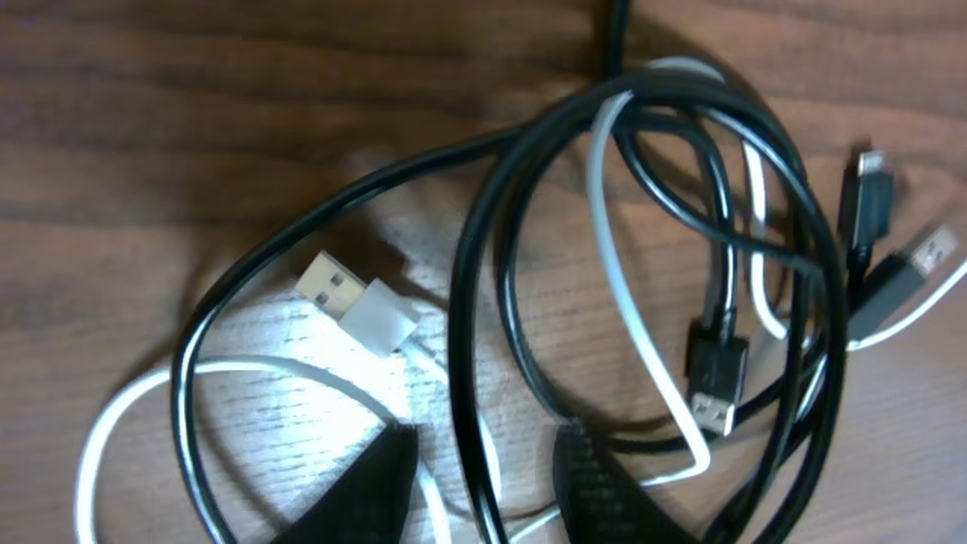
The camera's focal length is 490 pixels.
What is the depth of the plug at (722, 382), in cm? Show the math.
Physical size ≈ 1.5 cm
Edge pixels: (690, 378), (742, 385)
Apparent size = √((742 - 690)² + (385 - 378)²) = 52 px
Distance = focal length · physical size / apparent size = 490 · 1.5 / 52 = 14.1 cm
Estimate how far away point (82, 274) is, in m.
0.095
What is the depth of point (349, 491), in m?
0.066
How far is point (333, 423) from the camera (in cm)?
12.5
